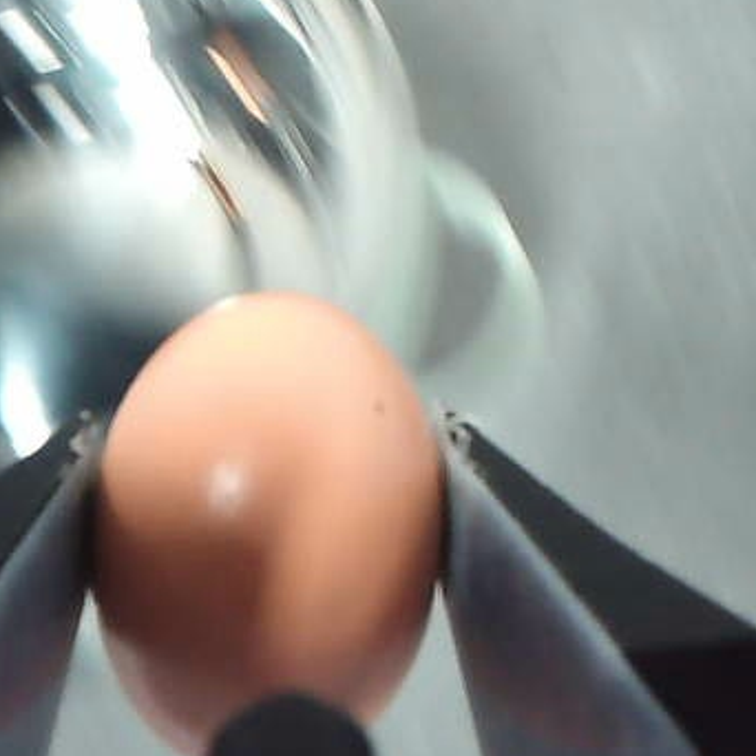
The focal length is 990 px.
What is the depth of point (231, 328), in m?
0.119
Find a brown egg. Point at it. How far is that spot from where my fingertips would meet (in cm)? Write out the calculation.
Where the fingertips would meet: pixel (277, 441), depth ≈ 13.4 cm
Brown egg: pixel (268, 529), depth ≈ 10.1 cm
Ahead = object depth - fingertip depth = 10.1 - 13.4 = -3.3 cm
Right of the fingertips ≈ -0.1 cm
Down from the fingertips ≈ 0.2 cm
Total distance = √(ahead² + right² + down²) = √((-3.3)² + (-0.1)² + 0.2²) = 3.3 cm
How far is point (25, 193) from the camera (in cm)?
37.4
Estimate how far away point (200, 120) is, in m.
0.348
